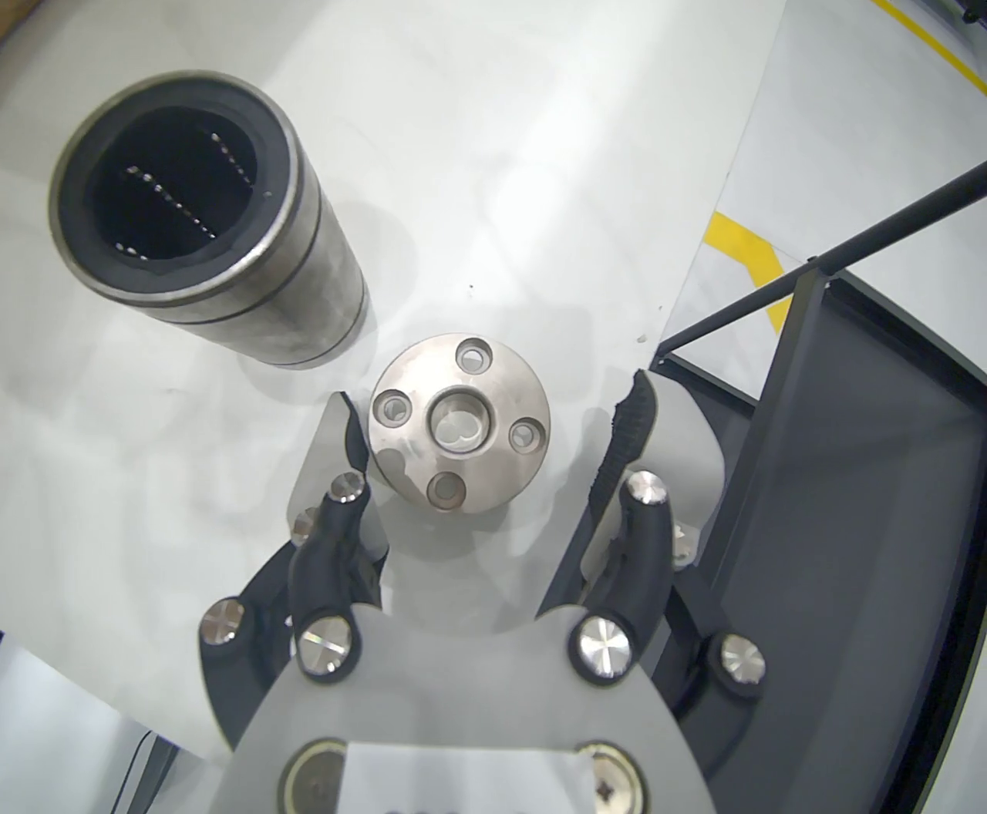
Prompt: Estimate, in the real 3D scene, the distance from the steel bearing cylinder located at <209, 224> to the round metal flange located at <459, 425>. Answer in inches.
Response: Just about 3.6 inches.

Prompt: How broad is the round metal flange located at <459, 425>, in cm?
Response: 5.4 centimeters wide.

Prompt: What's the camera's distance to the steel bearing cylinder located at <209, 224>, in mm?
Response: I'd say 101 millimeters.

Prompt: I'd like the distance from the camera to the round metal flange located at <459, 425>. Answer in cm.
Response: The camera is 11.3 centimeters from the round metal flange located at <459, 425>.

